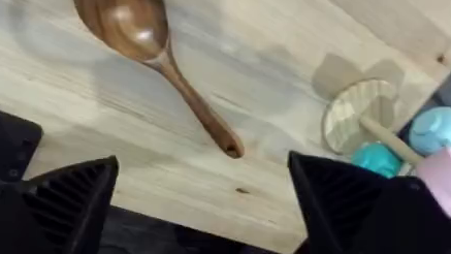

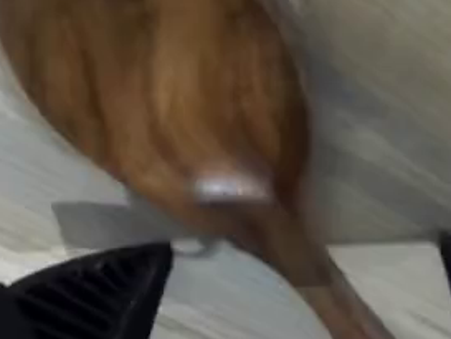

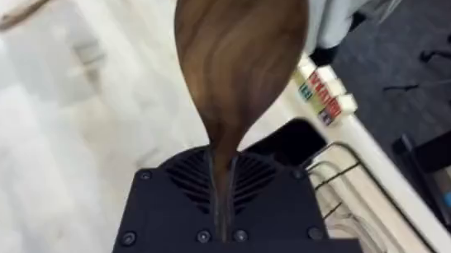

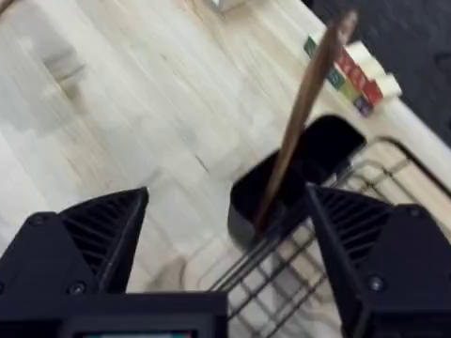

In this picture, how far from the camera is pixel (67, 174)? It's roughly 423mm from the lens.
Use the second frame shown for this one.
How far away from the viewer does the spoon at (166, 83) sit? I'd estimate 167mm.
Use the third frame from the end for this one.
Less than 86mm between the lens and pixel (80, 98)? no
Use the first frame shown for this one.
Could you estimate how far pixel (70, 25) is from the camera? The depth is 323mm.
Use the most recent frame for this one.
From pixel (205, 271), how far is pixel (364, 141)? 229mm
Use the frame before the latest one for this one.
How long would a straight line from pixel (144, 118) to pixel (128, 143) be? approx 50mm
